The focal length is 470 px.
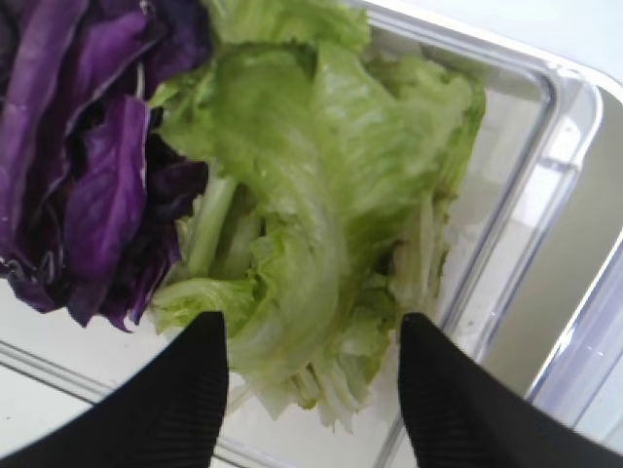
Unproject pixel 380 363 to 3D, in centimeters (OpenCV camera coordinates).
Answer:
(2.2, 4.8, 15.9)

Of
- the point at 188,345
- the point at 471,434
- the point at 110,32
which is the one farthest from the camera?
the point at 110,32

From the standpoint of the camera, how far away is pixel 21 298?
17.0 cm

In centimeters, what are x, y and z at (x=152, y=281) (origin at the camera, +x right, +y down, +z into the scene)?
(-5.7, 2.2, 16.8)

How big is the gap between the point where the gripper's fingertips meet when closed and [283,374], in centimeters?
4.0

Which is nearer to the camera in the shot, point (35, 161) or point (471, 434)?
point (471, 434)

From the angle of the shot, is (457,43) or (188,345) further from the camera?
(457,43)

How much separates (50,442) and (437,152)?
8.7 centimetres

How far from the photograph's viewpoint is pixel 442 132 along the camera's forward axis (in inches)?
4.18

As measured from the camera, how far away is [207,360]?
0.328ft

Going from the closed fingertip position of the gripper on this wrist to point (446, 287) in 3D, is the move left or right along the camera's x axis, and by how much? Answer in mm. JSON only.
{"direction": "right", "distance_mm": 37}

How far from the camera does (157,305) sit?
16.9cm

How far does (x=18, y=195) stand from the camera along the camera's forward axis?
149 mm

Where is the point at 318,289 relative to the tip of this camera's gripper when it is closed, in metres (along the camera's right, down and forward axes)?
(0.002, -0.012, 0.023)

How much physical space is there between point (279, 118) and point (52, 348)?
16.9cm

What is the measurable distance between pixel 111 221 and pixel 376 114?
0.096m

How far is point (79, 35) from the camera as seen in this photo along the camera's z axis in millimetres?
141

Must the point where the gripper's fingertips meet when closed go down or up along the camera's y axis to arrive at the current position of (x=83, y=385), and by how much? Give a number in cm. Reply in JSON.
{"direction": "down", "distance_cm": 4.3}

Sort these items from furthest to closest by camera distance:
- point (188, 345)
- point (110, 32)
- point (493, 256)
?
point (110, 32), point (493, 256), point (188, 345)

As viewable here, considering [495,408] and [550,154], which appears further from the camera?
[550,154]

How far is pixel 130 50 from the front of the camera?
0.463ft

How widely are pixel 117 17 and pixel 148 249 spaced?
0.073m

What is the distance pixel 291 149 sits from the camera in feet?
0.403

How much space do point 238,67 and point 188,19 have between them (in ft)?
0.123

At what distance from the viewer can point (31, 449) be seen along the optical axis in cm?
6.4

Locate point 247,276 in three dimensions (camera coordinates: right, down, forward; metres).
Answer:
(-0.022, 0.019, 0.156)
